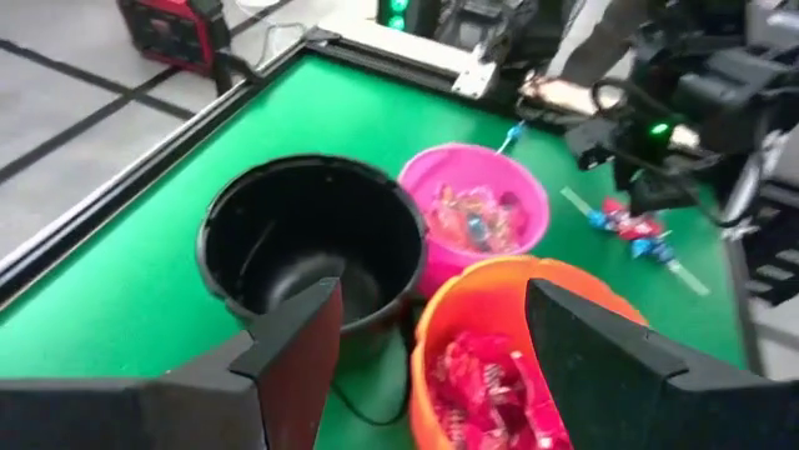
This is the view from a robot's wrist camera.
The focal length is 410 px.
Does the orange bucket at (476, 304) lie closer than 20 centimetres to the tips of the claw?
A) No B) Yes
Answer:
A
